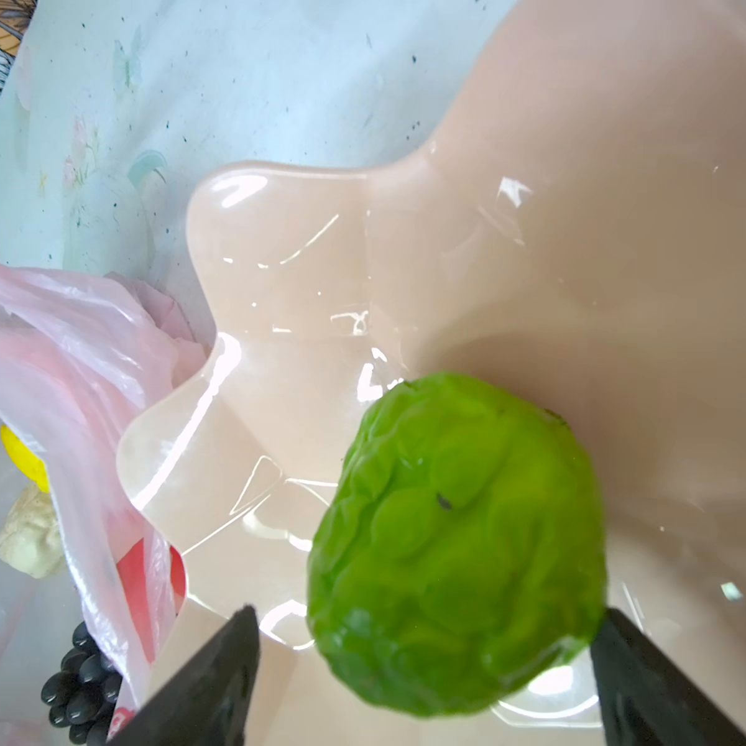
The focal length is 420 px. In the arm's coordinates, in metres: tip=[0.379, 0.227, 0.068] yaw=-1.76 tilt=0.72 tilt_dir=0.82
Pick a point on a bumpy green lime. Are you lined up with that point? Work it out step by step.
Bumpy green lime: pixel (465, 610)
Going straight down, the gripper lands at: (421, 634)
Gap right in the picture: about 0.015 m
Gap up in the picture: about 0.015 m
Picture right, in the arm's axes = (cos(yaw), sin(yaw)) = (cos(-1.76), sin(-1.76)) = (-0.188, -0.982)
Picture up, in the arm's axes = (-sin(yaw), cos(yaw)) = (0.982, -0.188)
Move = gap right * picture right + gap up * picture up = 0.015 * (-0.188, -0.982) + 0.015 * (0.982, -0.188) = (0.012, -0.018) m
Target = tip + move = (0.379, 0.227) + (0.012, -0.018) = (0.391, 0.209) m
Length of the move = sqrt(0.012^2 + (-0.018)^2) = 0.022 m
Lined up (within 0.02 m)? 0.022 >= 0.02, so no
